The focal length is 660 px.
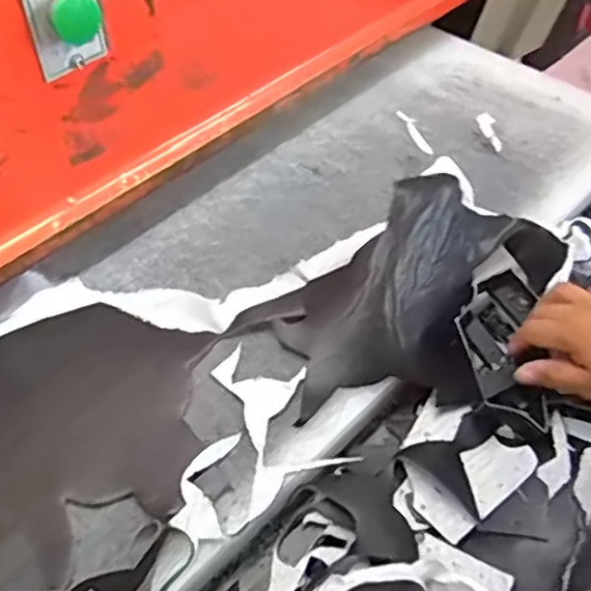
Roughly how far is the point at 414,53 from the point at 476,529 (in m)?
0.650

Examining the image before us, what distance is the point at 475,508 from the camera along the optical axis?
51.5 cm

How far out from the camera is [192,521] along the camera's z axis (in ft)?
1.605

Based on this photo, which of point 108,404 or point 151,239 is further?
point 151,239

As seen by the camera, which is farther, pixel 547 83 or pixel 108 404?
pixel 547 83

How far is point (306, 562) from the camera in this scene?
50.0 cm

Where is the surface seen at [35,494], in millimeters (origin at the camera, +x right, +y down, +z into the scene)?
(-195, 148, 501)

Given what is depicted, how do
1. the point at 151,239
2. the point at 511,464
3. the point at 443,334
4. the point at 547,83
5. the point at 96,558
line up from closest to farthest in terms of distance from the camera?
the point at 96,558
the point at 511,464
the point at 443,334
the point at 151,239
the point at 547,83

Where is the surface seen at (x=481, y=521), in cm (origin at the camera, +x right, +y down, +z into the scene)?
(13.6, 16.5, 50.8)

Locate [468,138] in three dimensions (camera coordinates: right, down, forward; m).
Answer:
(0.208, -0.190, 0.791)

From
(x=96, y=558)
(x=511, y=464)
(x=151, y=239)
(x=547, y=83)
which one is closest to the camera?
(x=96, y=558)

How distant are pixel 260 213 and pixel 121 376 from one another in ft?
0.769

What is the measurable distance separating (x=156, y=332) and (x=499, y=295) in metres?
0.319

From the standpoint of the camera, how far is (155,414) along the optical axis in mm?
548

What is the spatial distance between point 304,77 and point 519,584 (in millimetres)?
537

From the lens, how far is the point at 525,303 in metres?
0.613

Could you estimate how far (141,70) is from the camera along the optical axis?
57.8 cm

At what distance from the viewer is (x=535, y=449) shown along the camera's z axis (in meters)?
0.542

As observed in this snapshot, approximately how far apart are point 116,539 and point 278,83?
48.6 centimetres

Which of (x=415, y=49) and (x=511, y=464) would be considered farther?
(x=415, y=49)

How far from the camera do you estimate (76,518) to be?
494mm

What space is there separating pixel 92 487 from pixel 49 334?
155 millimetres

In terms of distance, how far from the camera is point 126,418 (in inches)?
21.42
